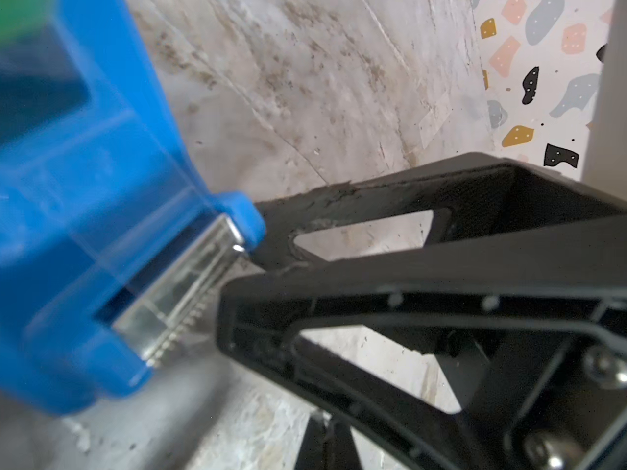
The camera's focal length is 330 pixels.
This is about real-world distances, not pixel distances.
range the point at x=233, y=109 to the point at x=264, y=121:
14 millimeters
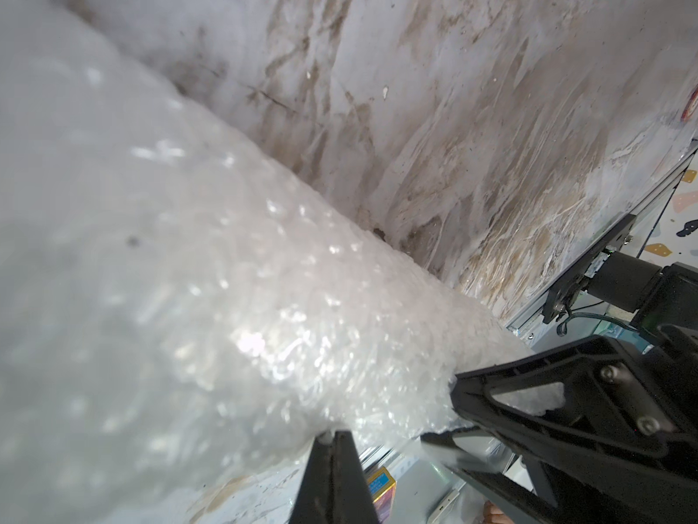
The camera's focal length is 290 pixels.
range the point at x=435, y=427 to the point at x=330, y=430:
67 millimeters
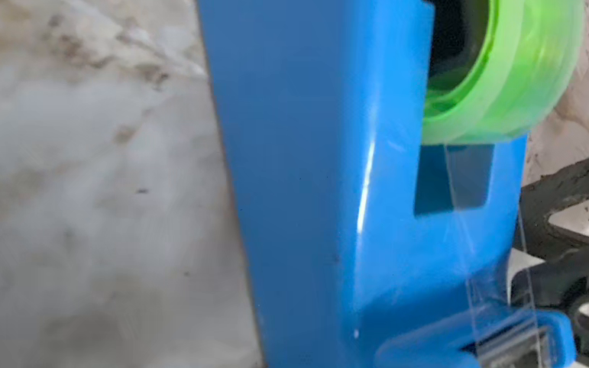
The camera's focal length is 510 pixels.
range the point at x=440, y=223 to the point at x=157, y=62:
61 millimeters
